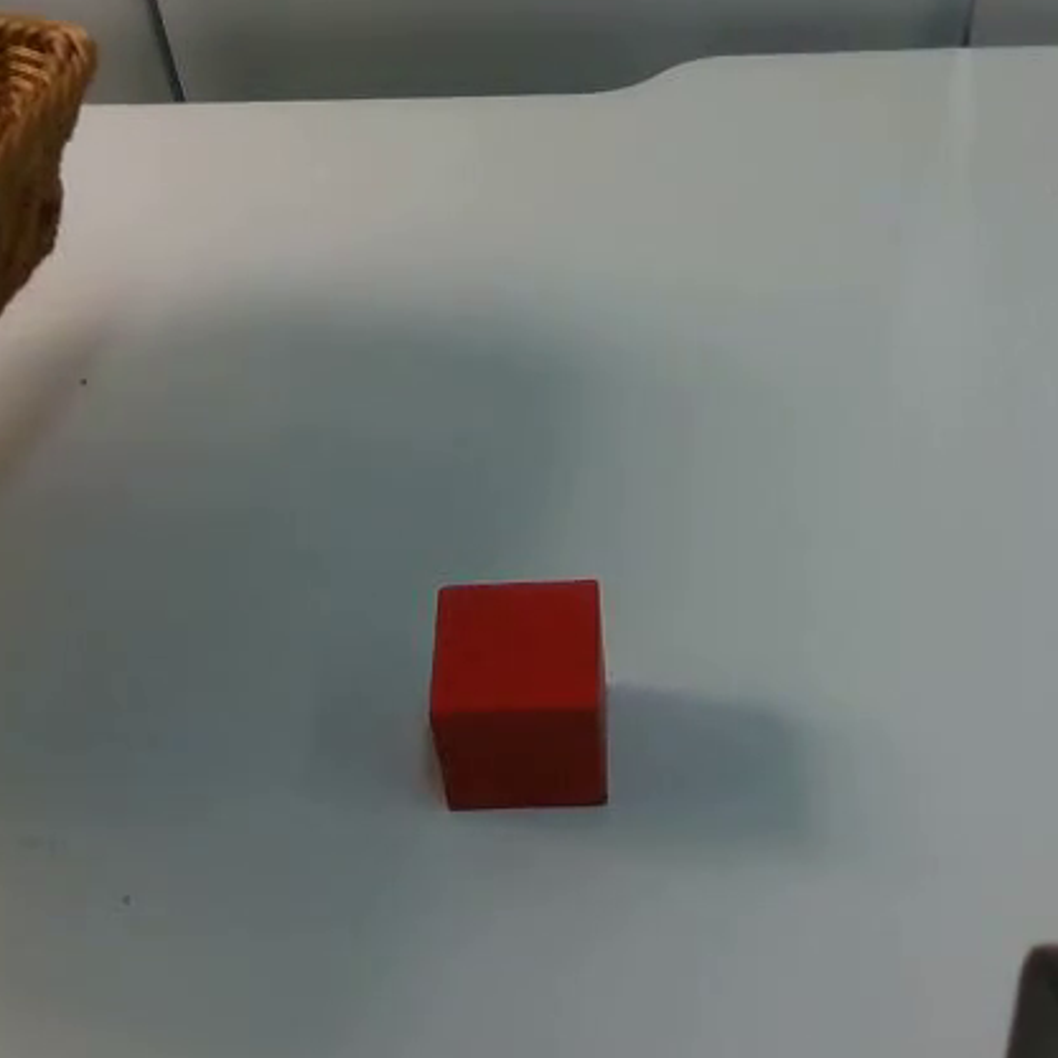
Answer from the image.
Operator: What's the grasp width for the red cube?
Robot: 0.050 metres
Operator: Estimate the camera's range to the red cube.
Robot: 0.441 metres
